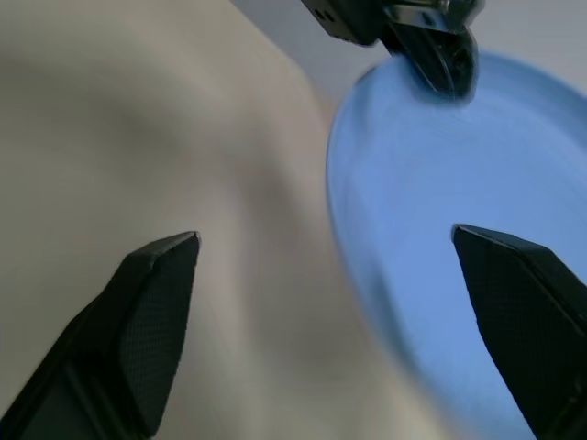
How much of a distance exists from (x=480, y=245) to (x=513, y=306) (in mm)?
18

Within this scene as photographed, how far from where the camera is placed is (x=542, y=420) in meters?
0.07

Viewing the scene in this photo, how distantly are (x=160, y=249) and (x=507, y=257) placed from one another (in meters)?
0.07

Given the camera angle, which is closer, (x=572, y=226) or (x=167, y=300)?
(x=167, y=300)

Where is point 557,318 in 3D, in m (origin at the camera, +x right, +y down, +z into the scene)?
(0.048, 0.018, 0.064)

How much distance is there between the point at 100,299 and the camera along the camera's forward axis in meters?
0.07

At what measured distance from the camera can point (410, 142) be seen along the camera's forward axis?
16.7cm

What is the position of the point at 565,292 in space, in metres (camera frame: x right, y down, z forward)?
(0.050, 0.013, 0.065)

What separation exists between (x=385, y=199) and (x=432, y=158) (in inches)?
1.56

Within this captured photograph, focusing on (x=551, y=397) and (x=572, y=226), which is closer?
(x=551, y=397)

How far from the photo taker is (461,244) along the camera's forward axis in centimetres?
9.8

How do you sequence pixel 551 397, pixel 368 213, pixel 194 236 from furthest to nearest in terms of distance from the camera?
pixel 368 213, pixel 194 236, pixel 551 397

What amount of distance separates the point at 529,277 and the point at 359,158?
97 mm

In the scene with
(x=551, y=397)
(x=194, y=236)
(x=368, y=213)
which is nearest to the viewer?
(x=551, y=397)

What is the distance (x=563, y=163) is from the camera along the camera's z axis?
0.19 m

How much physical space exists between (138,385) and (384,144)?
138 mm

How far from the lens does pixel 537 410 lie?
6.9cm

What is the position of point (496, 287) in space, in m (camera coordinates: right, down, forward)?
(0.048, 0.016, 0.082)

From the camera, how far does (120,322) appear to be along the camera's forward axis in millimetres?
61

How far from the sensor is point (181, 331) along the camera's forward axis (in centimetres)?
8.7

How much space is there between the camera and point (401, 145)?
16.5 centimetres

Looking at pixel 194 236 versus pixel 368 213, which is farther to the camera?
pixel 368 213

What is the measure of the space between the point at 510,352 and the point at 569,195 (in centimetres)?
14.9
